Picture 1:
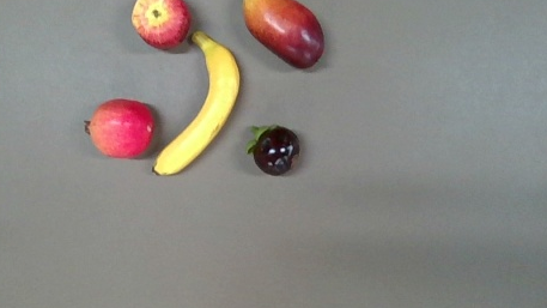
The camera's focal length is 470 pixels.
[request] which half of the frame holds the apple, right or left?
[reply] left
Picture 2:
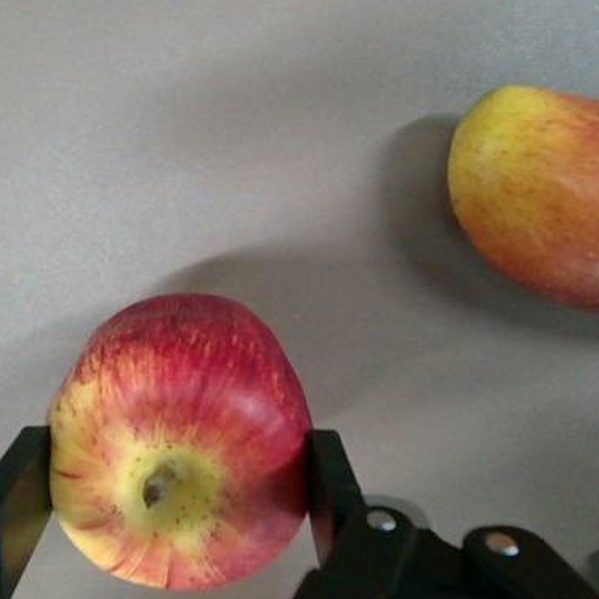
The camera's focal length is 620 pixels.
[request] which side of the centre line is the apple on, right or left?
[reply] left
